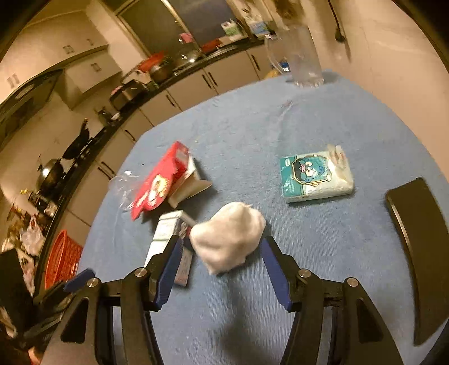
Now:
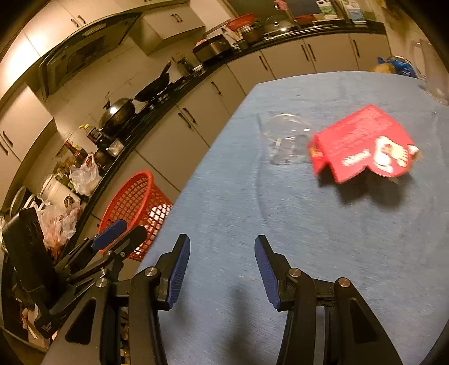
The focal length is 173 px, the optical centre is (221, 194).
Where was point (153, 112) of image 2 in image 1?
[78, 169]
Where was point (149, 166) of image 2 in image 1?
[81, 222]
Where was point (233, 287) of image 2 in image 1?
hidden
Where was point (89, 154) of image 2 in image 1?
[32, 217]
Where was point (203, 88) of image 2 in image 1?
[118, 138]
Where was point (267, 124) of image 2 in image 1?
[132, 177]
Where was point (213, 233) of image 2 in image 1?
[96, 266]
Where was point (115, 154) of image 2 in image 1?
[51, 214]
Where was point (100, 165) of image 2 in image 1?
[43, 226]
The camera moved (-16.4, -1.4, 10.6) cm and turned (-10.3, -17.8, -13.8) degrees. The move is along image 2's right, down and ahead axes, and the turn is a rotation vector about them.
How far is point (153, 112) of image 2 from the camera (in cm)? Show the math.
In image 1: (78, 169)
Lens distortion: too large to triangulate
Depth by eye ≈ 90.3 cm
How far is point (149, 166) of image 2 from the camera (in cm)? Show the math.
In image 1: (81, 222)
Lens distortion: too large to triangulate
Depth by eye ≈ 86.0 cm
